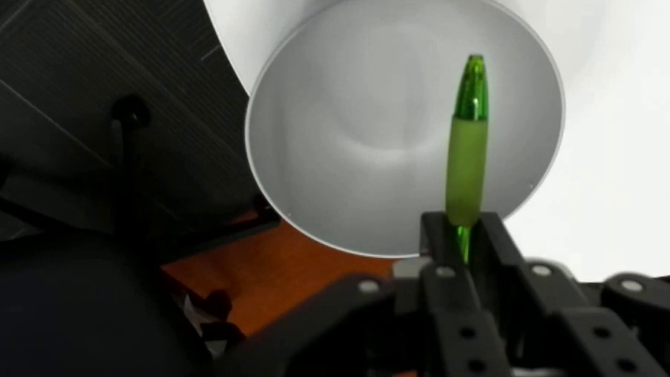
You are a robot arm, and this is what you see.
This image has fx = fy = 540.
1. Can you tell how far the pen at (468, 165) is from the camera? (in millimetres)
159 millimetres.
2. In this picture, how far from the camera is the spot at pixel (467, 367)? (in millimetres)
87 millimetres.
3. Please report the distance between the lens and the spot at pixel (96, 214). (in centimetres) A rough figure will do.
139 centimetres.
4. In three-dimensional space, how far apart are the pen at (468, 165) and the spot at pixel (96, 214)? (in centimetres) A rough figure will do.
139 centimetres.
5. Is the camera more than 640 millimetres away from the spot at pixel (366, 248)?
No.
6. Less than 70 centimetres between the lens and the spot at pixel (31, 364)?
No.
